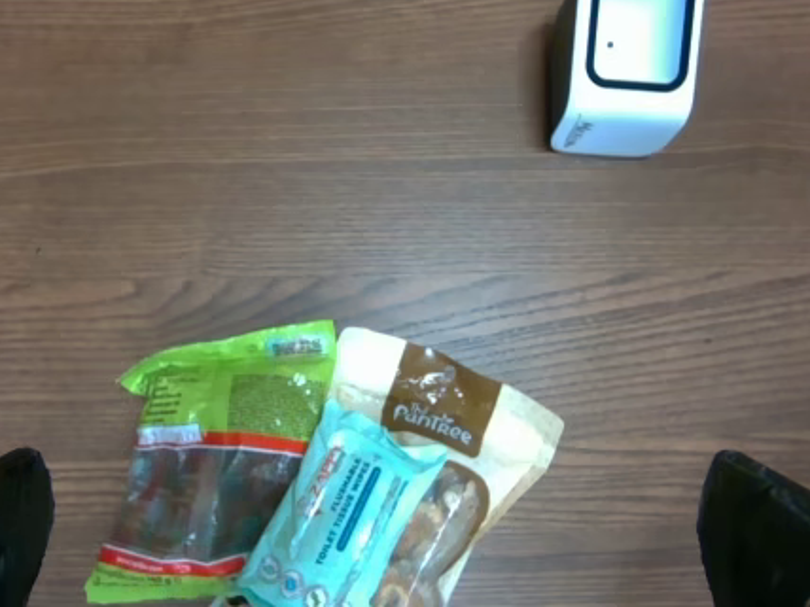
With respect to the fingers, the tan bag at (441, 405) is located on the right.
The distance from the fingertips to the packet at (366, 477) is 27.7 cm.
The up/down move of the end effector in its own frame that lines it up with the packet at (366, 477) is 19.4 cm down.
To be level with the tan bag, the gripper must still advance 25.8 cm.
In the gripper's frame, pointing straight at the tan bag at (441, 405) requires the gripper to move down.
